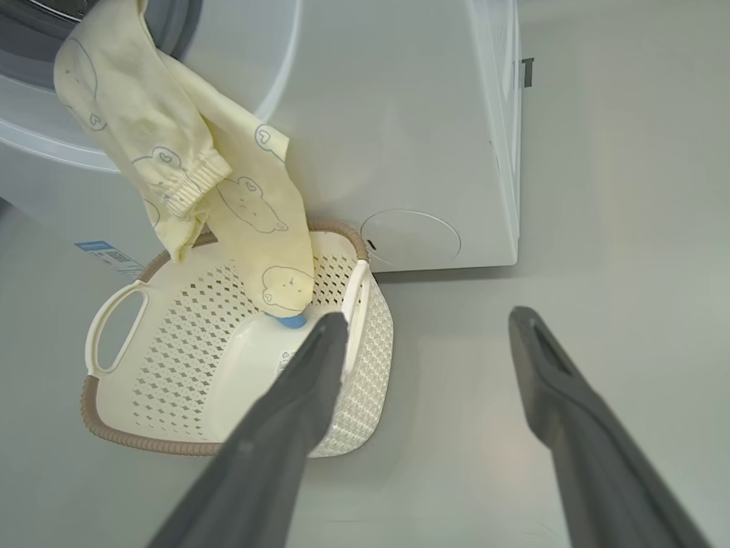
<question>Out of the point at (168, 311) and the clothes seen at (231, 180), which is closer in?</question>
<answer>the clothes seen at (231, 180)</answer>
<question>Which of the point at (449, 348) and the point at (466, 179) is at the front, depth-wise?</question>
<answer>the point at (466, 179)</answer>
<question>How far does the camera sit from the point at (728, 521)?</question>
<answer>0.272 metres</answer>
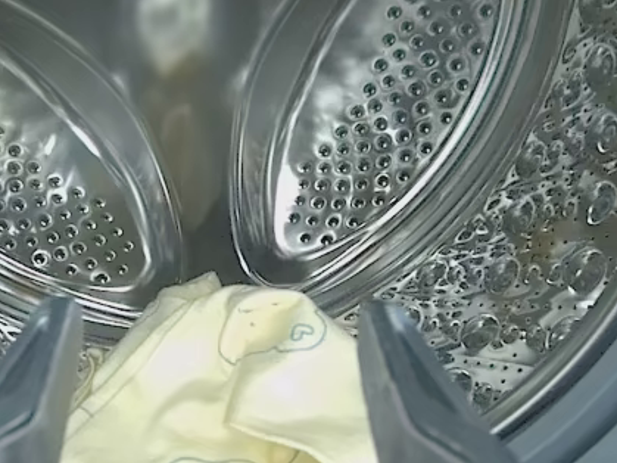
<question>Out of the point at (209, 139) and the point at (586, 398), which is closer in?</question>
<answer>the point at (586, 398)</answer>
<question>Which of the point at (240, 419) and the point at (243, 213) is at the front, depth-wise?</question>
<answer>the point at (240, 419)</answer>
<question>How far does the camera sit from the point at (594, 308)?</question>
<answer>0.288 metres</answer>
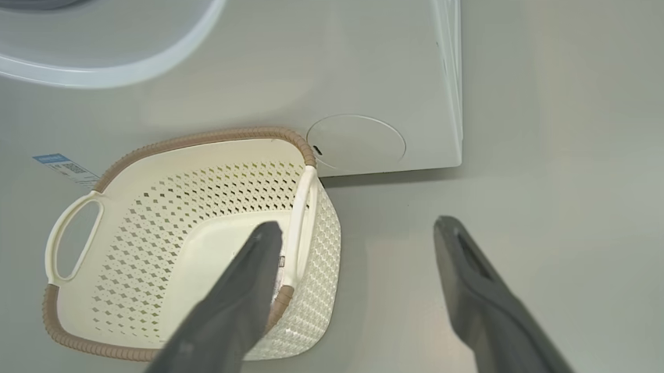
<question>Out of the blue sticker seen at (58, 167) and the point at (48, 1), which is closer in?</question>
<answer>the point at (48, 1)</answer>
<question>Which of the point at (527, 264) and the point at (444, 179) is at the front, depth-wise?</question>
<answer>the point at (527, 264)</answer>
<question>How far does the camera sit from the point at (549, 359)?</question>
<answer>0.065 metres</answer>
